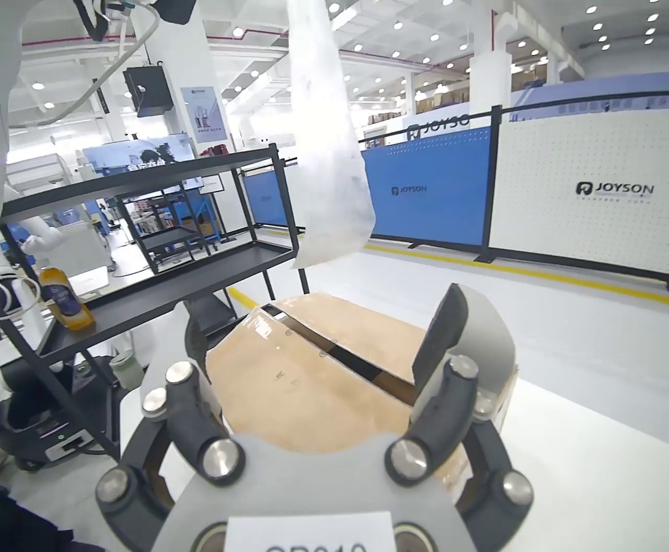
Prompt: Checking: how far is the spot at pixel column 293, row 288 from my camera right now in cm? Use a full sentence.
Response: The spot at pixel column 293, row 288 lies at roughly 208.9 cm from the camera.

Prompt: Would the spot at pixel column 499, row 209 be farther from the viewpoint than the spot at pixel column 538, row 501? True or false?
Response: True

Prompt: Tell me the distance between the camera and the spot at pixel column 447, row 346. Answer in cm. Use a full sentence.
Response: From the viewpoint of this photo, the spot at pixel column 447, row 346 is 8.4 cm away.

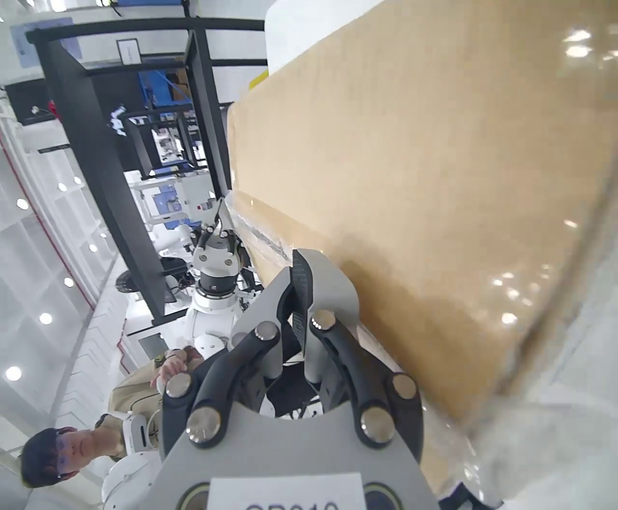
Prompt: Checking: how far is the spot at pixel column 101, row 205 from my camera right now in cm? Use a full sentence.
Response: The spot at pixel column 101, row 205 lies at roughly 56.5 cm from the camera.

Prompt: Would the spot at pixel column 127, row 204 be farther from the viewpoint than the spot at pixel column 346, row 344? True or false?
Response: True

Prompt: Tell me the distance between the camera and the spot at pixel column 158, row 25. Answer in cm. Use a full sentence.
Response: From the viewpoint of this photo, the spot at pixel column 158, row 25 is 47.2 cm away.

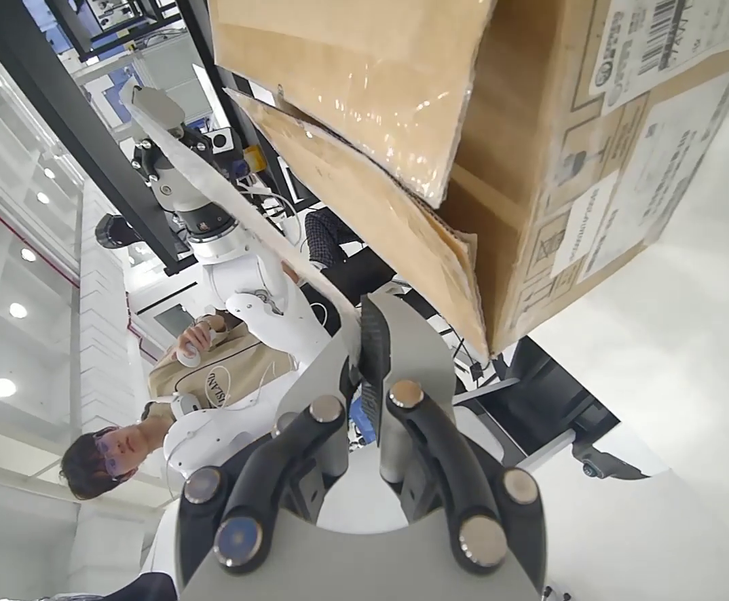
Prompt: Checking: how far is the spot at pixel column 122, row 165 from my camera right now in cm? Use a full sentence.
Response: The spot at pixel column 122, row 165 lies at roughly 78.8 cm from the camera.

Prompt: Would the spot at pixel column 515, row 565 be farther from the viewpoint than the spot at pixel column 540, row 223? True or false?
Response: False

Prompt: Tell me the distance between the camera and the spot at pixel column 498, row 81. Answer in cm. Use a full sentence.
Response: From the viewpoint of this photo, the spot at pixel column 498, row 81 is 9.9 cm away.

